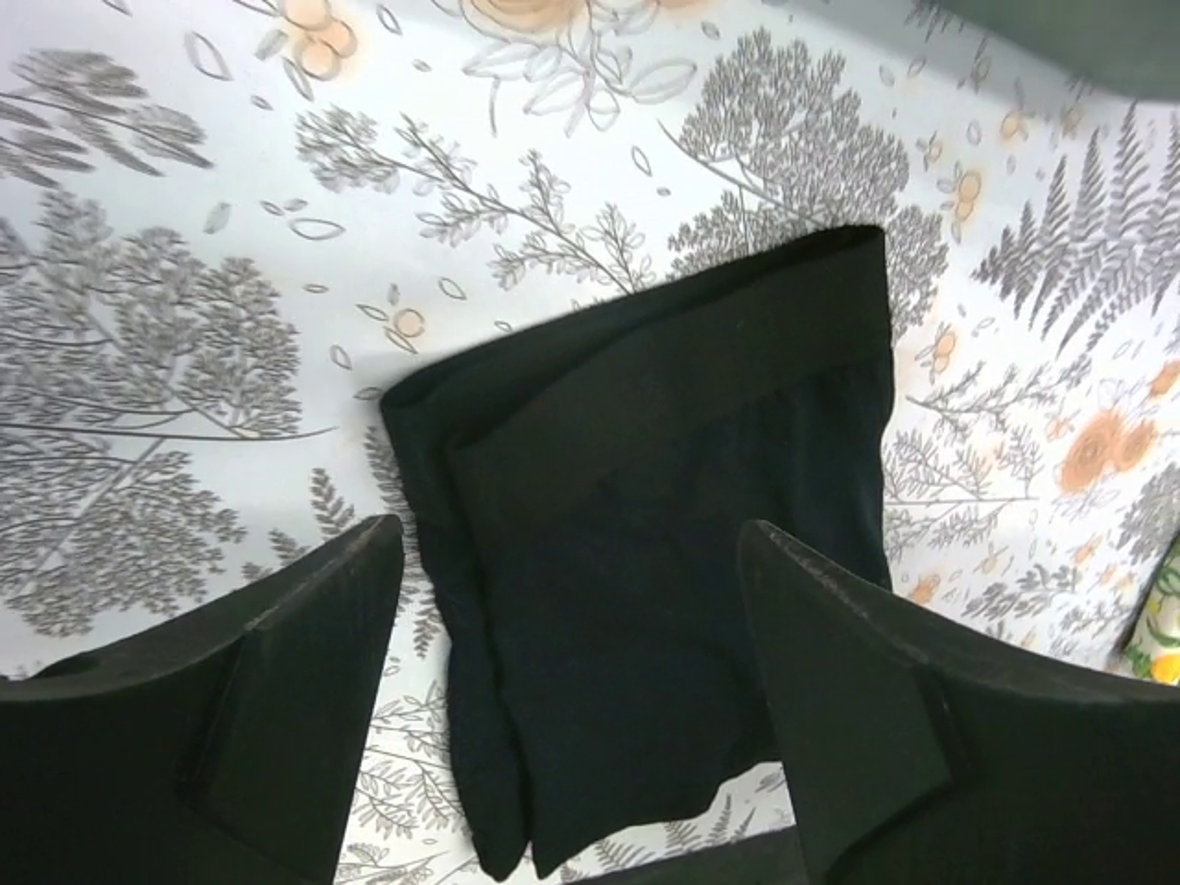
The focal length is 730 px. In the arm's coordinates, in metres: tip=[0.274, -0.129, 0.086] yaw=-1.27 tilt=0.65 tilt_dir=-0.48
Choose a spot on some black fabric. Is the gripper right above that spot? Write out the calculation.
Black fabric: at (587, 456)
Spot straight below the gripper: (493, 459)
Offset right in the image ≈ 0.033 m
Offset up in the image ≈ -0.010 m
Image right, in the arm's axes = (cos(yaw), sin(yaw)) = (cos(-1.27), sin(-1.27)) = (0.296, -0.955)
Image up, in the arm's axes = (-sin(yaw), cos(yaw)) = (0.955, 0.296)
Move = offset right · image right + offset up · image up = 0.033 · (0.296, -0.955) + (-0.010) · (0.955, 0.296) = (0.000, -0.034) m
Goal = tip + move = (0.274, -0.129) + (0.000, -0.034) = (0.274, -0.163) m
Length of the move = √(0.000² + (-0.034)²) = 0.034 m
Lined up (within 0.02 m)? 0.034 ≥ 0.02, so no
